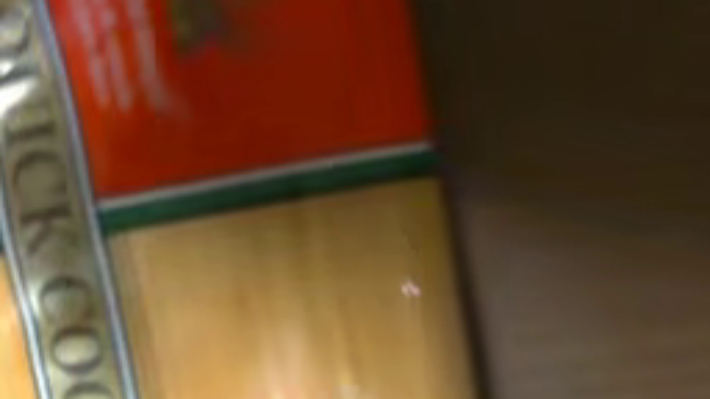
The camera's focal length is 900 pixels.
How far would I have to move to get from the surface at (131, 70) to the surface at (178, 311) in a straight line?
1.5 inches
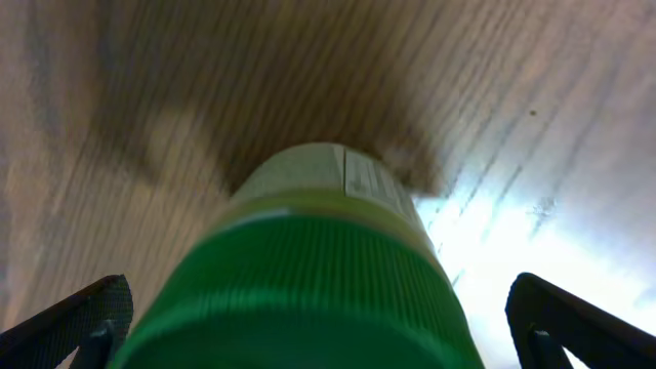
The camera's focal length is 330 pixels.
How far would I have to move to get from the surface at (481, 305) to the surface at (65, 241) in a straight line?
7.1 inches
